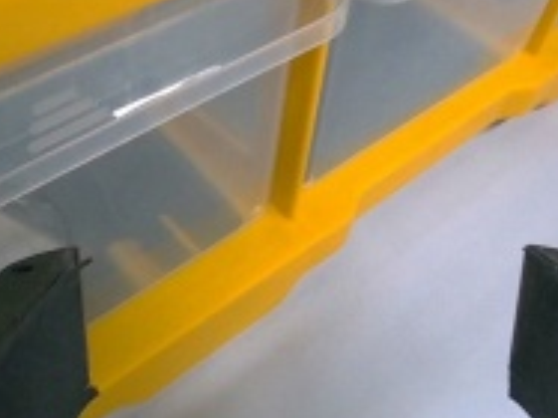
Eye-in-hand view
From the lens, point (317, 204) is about 18.4cm away.
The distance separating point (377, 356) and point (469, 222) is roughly 6.3cm.
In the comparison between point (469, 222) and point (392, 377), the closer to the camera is point (392, 377).
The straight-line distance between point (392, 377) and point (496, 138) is 11.0cm.
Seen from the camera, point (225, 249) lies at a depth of 17.0cm.
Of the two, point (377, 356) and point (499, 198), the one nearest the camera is point (377, 356).
